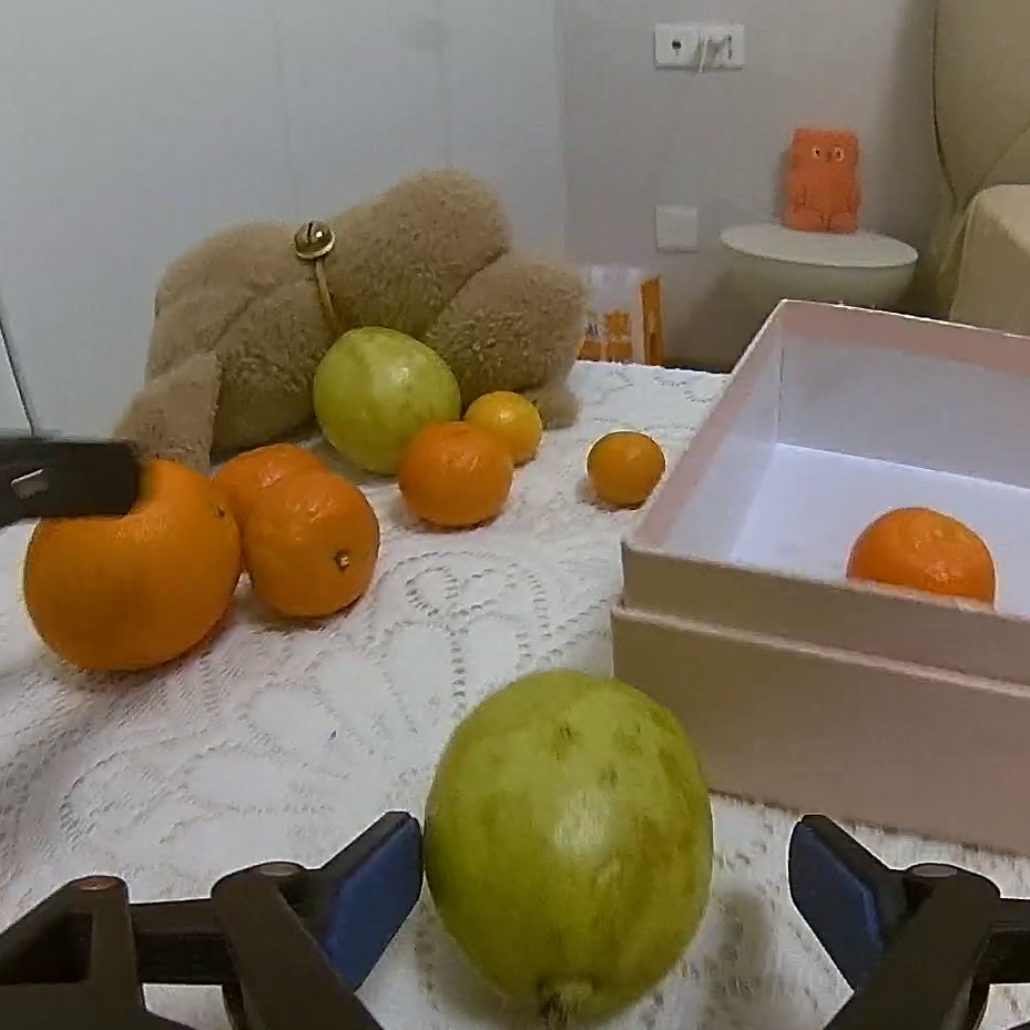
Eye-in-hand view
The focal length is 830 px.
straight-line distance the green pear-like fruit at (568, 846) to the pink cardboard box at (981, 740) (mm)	95
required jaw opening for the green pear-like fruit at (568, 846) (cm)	4.7
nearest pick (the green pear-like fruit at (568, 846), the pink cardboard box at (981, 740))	green pear-like fruit
